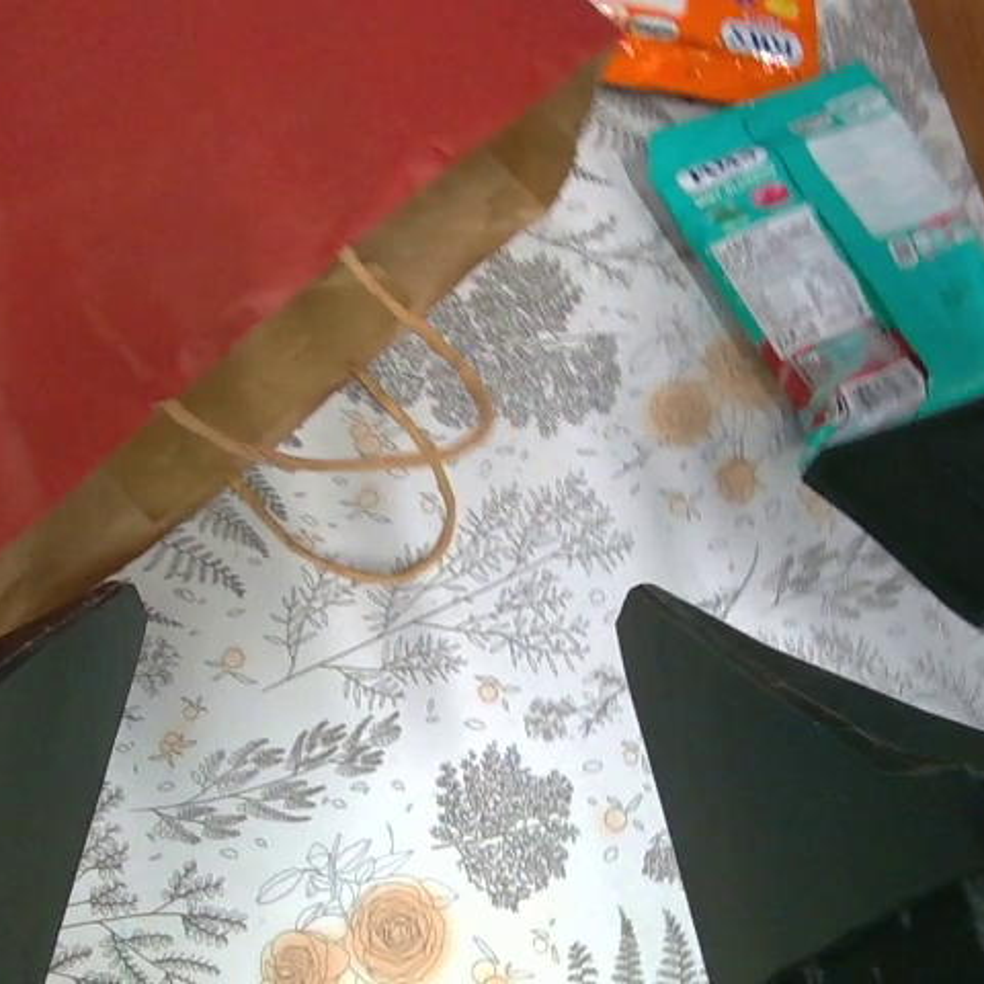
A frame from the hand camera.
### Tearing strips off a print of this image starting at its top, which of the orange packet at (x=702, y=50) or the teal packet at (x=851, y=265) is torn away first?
The orange packet.

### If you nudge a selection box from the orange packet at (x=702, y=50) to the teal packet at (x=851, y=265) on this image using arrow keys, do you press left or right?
Right.

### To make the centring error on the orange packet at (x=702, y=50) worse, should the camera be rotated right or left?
Left.

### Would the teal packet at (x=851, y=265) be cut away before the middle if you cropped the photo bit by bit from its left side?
No.

